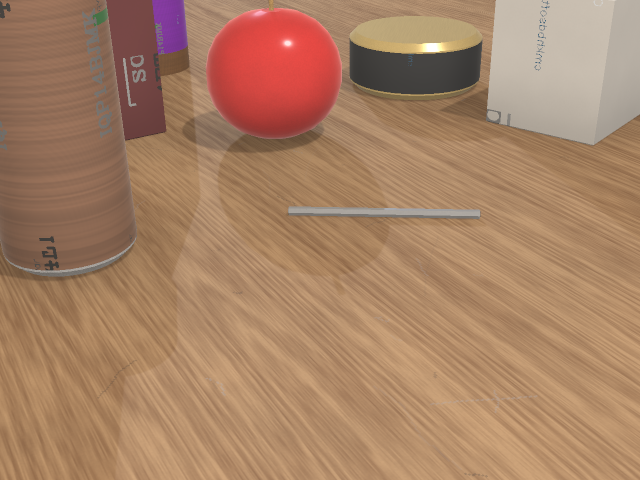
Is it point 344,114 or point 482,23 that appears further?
point 482,23

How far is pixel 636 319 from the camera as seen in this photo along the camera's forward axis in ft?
0.924

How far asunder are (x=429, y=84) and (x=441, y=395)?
0.943 feet

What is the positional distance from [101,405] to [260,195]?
157mm

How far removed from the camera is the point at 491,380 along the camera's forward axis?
0.253 meters

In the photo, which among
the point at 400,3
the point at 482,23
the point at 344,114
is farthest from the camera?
the point at 400,3

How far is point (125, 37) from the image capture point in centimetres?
42.5

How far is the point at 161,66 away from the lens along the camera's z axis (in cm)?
55.8

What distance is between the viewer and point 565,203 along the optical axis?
36.7 centimetres

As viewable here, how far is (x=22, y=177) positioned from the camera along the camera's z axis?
292mm

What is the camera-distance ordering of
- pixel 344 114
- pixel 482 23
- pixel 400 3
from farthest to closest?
pixel 400 3, pixel 482 23, pixel 344 114

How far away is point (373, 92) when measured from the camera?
510 millimetres

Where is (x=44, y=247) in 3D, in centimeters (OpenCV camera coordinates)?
(-10.3, 0.3, 30.5)

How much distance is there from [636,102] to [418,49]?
12.8cm

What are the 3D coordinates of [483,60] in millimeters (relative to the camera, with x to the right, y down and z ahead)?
(117, -129, 583)

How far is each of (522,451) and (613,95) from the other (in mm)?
265

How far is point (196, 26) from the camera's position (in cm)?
69.4

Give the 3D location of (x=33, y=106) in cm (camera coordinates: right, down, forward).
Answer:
(-9.9, -4.6, 28.0)

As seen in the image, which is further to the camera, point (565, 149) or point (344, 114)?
point (344, 114)

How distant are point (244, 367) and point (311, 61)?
0.199m

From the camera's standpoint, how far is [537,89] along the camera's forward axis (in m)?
0.438

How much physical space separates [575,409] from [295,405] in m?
0.083
